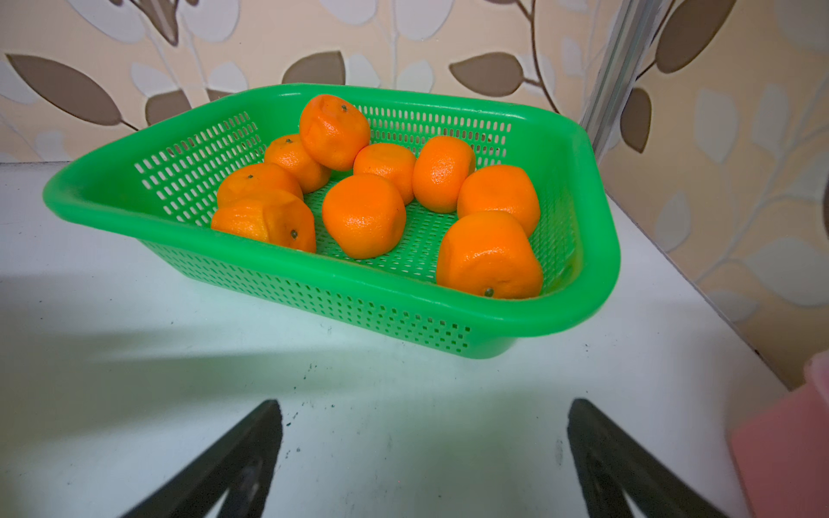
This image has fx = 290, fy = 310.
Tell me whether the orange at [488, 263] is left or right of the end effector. right
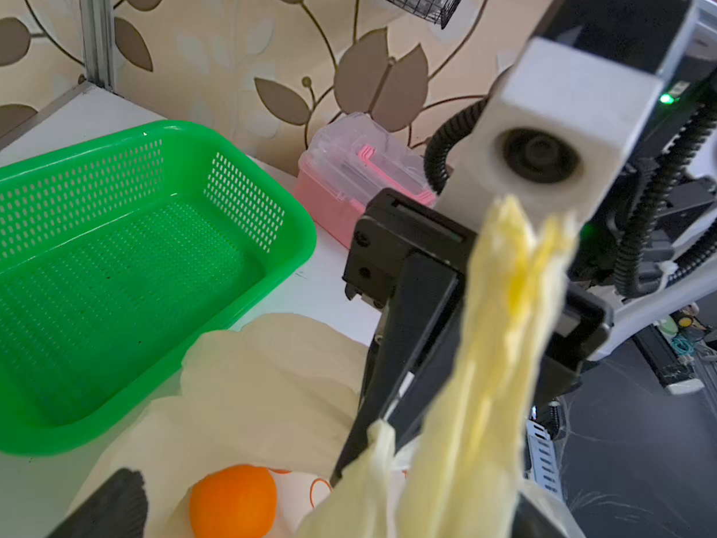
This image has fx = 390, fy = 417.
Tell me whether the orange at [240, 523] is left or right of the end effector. left
